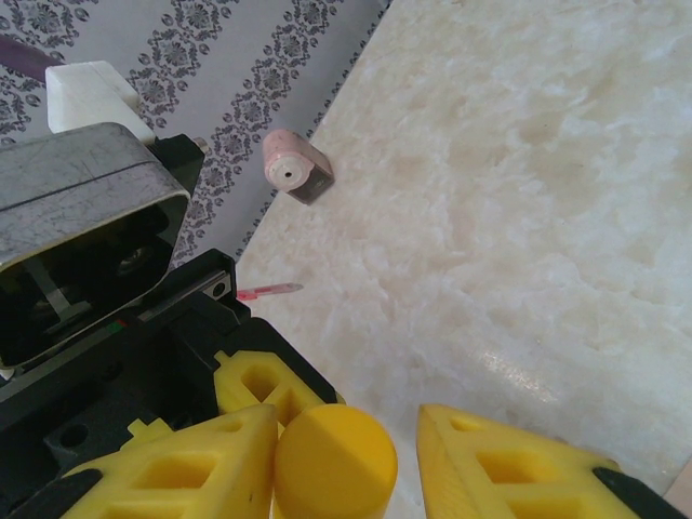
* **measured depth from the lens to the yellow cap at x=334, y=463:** 85 millimeters
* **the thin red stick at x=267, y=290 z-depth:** 569 millimeters
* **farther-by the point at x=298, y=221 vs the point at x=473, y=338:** 235 millimeters
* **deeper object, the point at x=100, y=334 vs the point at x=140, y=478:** the point at x=100, y=334
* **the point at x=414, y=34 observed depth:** 572 millimeters
